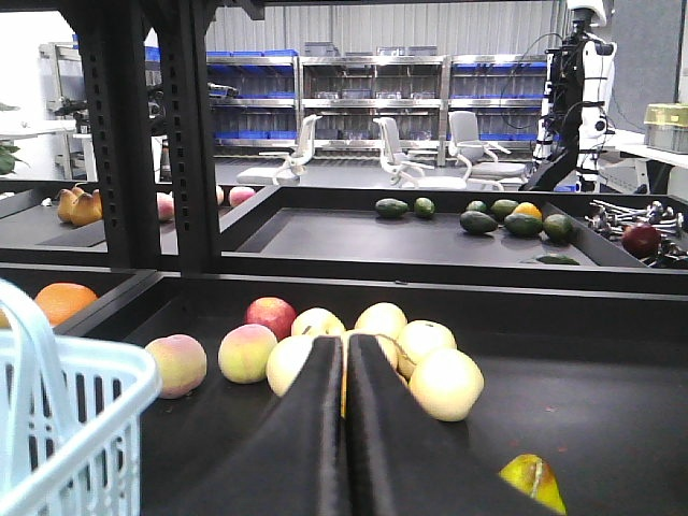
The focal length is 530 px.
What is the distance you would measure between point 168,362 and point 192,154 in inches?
14.34

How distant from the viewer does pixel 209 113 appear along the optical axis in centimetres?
90.3

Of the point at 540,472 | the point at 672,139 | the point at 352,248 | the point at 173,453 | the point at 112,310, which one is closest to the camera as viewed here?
the point at 540,472

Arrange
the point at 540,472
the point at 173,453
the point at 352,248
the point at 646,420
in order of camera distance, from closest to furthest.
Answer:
the point at 540,472, the point at 173,453, the point at 646,420, the point at 352,248

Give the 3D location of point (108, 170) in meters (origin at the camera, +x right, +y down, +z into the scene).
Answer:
(-0.387, -0.119, 0.890)

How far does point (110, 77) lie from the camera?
0.85 metres

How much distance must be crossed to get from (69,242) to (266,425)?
1.30 m

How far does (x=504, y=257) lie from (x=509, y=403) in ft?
1.94

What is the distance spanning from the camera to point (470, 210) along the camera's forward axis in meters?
1.50

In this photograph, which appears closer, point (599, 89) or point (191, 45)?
point (191, 45)

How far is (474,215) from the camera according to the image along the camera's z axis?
4.484ft

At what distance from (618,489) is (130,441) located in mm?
440

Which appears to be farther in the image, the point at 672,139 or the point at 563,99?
the point at 672,139

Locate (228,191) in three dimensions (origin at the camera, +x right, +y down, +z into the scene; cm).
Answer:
(-35.5, -15.7, 167.1)

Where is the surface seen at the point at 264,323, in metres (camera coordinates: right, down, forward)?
(-0.108, 0.115, 0.748)

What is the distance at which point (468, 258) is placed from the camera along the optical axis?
1.18m

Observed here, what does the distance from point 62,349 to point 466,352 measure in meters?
0.54

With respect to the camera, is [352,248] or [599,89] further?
[599,89]

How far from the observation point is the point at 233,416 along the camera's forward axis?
623mm

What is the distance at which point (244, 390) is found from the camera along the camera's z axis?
2.217 ft

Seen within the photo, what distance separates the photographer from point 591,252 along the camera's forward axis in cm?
119.5

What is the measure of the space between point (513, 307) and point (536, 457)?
1.371 ft

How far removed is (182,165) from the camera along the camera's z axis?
86.2 centimetres
